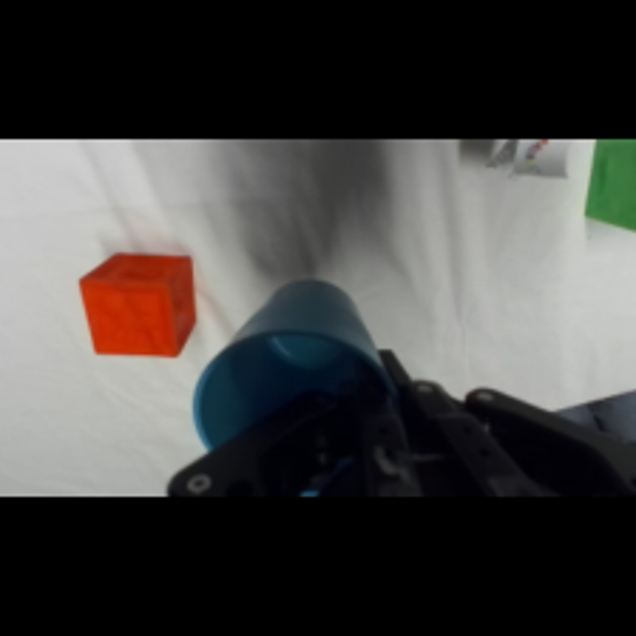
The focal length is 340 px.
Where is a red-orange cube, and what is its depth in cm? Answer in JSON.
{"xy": [137, 305], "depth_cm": 22.2}
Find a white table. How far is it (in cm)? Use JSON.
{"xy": [427, 256], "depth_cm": 26.7}
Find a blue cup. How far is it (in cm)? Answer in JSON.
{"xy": [285, 373], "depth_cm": 18.9}
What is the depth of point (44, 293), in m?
0.27
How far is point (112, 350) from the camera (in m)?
0.23
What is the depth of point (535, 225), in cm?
26.1
